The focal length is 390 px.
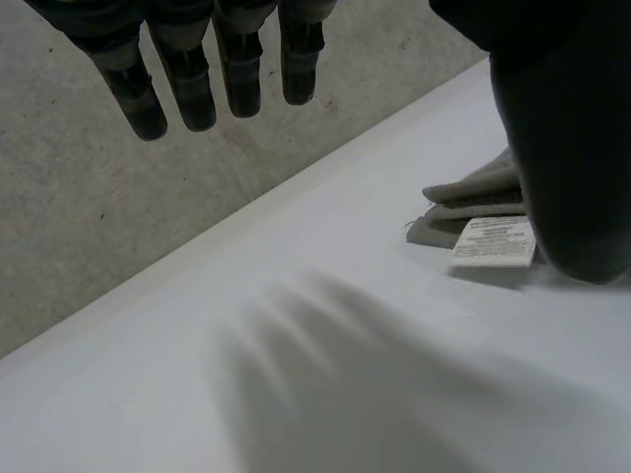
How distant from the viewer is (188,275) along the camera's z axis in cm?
44.6

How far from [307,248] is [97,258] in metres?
0.394

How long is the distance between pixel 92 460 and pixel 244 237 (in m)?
0.294

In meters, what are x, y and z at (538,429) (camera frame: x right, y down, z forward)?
(0.067, 0.058, 0.115)

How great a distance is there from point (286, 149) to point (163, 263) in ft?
0.915

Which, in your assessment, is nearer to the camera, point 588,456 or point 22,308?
point 588,456

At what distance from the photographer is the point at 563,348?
13.4 centimetres

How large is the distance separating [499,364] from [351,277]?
0.122 m

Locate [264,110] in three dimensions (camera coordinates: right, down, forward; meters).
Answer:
(-0.085, -0.212, 0.656)

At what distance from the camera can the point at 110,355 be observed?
33.7 centimetres

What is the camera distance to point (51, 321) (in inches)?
21.98

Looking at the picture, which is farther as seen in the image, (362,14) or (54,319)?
(362,14)

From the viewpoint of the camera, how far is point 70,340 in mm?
447

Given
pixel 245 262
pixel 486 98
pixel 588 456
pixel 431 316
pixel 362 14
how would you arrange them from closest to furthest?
1. pixel 588 456
2. pixel 431 316
3. pixel 245 262
4. pixel 486 98
5. pixel 362 14

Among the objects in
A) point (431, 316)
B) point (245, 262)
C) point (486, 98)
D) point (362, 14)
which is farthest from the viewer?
point (362, 14)

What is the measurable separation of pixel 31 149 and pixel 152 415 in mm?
473

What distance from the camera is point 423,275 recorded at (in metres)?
0.217

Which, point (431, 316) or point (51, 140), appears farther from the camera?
point (51, 140)

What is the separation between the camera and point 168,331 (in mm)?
323

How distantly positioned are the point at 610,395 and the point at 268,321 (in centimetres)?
18.4

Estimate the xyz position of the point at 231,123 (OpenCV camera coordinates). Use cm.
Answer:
(-13.6, -18.3, 63.5)

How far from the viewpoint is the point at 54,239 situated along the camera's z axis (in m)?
0.548

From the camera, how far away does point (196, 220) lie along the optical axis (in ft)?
2.068
